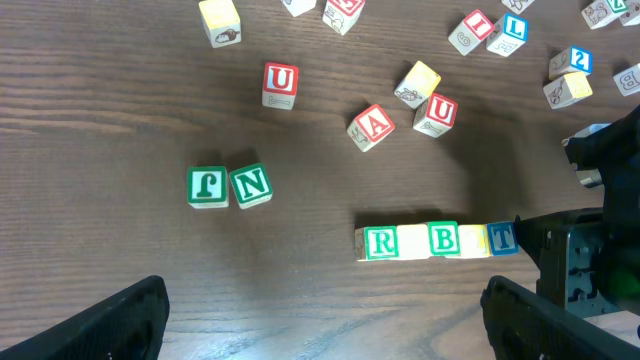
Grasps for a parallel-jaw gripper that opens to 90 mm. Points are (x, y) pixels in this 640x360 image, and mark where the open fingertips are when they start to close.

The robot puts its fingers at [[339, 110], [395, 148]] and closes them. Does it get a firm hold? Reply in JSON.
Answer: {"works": true}

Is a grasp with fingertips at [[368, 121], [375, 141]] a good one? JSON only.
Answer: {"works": false, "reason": "too_narrow"}

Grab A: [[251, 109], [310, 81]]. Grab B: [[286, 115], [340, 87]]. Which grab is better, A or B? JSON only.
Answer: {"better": "A", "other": "slips"}

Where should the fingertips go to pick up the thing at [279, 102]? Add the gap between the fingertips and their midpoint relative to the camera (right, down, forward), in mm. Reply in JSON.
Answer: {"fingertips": [[252, 87], [305, 95]], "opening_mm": 52, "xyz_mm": [-42, -86, 315]}

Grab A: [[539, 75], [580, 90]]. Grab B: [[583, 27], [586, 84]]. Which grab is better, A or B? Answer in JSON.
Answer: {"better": "A", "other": "misses"}

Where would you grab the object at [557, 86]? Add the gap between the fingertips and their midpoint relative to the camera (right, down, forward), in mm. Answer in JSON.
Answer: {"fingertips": [[551, 52], [553, 111]], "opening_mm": 81, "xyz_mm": [277, -119, 386]}

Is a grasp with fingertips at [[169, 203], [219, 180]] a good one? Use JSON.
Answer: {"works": false, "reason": "finger_hits_object"}

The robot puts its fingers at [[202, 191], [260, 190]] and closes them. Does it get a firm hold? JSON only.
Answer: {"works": false, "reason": "too_narrow"}

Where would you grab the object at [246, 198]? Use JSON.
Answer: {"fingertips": [[231, 161], [233, 220]]}

